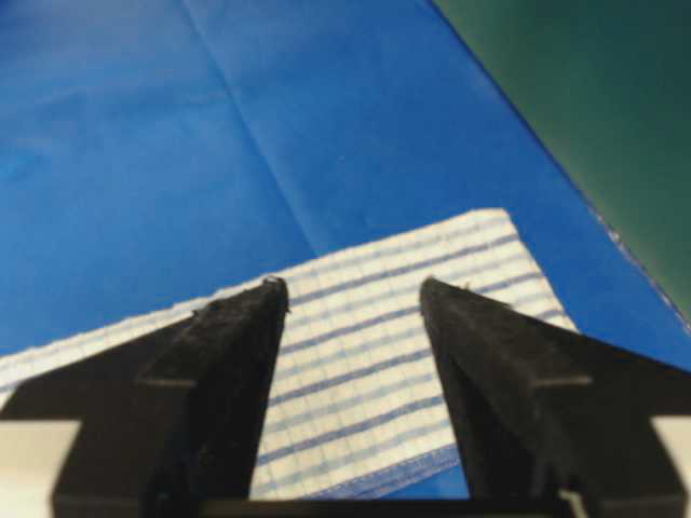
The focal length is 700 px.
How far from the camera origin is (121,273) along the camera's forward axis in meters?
0.413

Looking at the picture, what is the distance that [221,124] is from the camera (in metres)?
0.488

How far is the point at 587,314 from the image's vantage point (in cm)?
39.5

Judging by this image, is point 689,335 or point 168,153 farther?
point 168,153

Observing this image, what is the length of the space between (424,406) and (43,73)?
1.235 feet

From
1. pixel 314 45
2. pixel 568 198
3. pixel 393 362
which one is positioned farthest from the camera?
pixel 314 45

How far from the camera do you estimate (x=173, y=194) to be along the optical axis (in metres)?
0.449

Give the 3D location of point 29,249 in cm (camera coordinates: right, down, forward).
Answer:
(-18.8, -1.2, 42.3)

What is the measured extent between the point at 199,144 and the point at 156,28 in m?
0.140

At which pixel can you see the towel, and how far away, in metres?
[356,357], 0.379 metres

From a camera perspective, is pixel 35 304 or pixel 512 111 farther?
pixel 512 111

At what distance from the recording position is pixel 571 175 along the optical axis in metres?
0.457

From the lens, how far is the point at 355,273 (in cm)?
41.2

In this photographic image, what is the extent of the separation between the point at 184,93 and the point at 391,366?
26.3 centimetres

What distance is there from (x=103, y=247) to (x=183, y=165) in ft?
0.259

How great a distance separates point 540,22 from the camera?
0.466m

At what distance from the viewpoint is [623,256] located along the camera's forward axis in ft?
1.374

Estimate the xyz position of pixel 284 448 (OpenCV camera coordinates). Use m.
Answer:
(-0.028, 0.089, 0.349)
